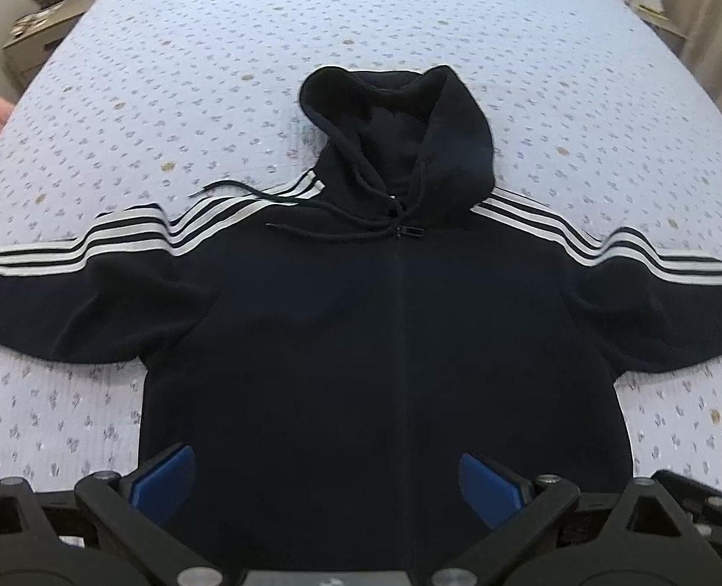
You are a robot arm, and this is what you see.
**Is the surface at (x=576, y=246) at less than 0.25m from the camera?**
No.

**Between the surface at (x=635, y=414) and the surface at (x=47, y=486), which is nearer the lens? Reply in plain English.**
The surface at (x=47, y=486) is closest.

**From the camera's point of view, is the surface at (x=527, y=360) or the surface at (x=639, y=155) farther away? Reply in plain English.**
The surface at (x=639, y=155), I'd say.

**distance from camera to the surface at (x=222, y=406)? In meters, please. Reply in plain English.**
Its depth is about 0.389m.

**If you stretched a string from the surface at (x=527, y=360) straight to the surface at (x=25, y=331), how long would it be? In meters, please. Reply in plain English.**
0.592m

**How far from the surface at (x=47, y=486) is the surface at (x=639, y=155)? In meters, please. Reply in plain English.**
My estimate is 0.989m.

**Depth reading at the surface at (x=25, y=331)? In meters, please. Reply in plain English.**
Its depth is about 0.417m.

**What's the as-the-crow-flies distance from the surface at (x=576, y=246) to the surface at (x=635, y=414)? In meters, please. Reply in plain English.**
I'd say 0.219m.

